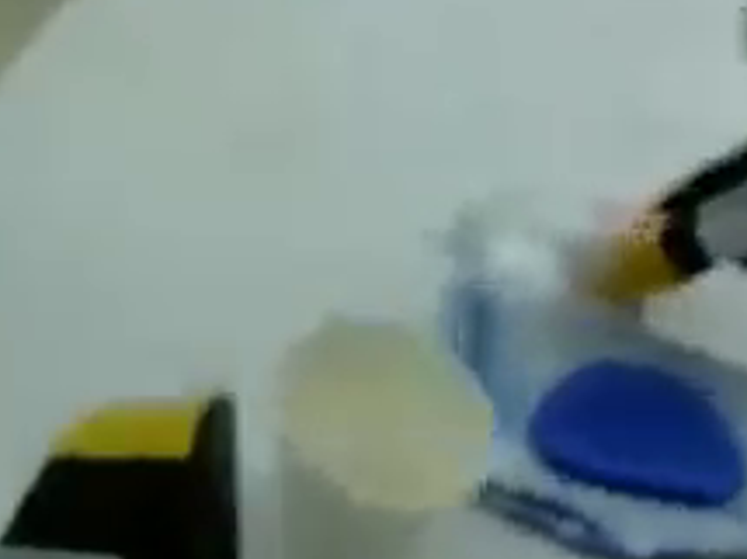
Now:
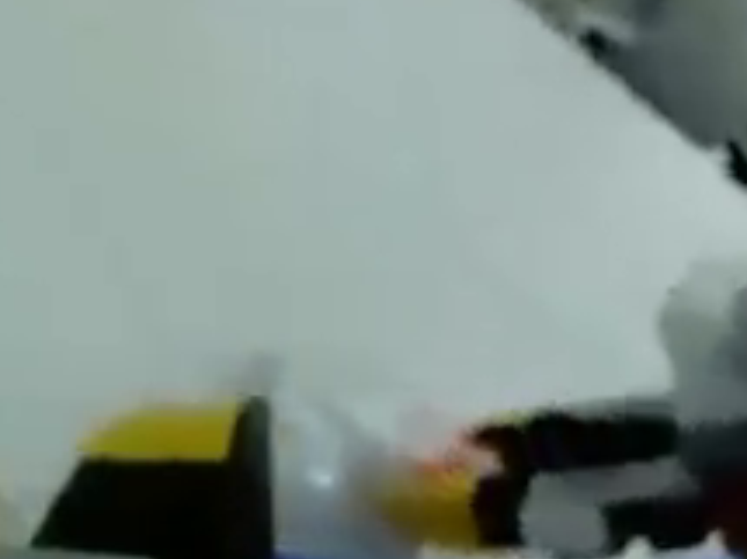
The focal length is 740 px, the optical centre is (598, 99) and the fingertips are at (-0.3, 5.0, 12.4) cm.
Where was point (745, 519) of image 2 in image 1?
out of view
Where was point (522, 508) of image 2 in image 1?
[698, 228]
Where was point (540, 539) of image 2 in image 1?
[722, 253]
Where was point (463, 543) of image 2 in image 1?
[668, 283]
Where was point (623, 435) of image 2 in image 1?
out of view
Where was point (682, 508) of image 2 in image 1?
out of view
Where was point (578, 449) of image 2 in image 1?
[731, 177]
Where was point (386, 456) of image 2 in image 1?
[590, 245]
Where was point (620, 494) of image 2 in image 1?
out of view
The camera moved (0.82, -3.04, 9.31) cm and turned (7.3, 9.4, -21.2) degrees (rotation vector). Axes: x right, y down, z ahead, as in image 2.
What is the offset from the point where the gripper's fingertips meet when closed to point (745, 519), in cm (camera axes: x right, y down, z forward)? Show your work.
In image 1: out of view, so can't triangulate
Depth by eye ≈ 23.1 cm
Right of the camera ≈ 5.3 cm
Down from the camera ≈ 15.1 cm
Offset = (right, down, depth) - fingertips = (5.3, 15.1, 23.1) - (-0.3, 5.0, 12.4) = (5.6, 10.1, 10.7) cm
Between the fingers? no
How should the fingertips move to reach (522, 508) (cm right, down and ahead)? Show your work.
In image 1: (698, 228)
Lens distortion: too large to triangulate
Depth by eye ≈ 23.3 cm
Right of the camera ≈ -2.7 cm
Down from the camera ≈ 14.6 cm
Offset = (right, down, depth) - fingertips = (-2.7, 14.6, 23.3) - (-0.3, 5.0, 12.4) = (-2.4, 9.6, 10.9) cm
Between the fingers? no
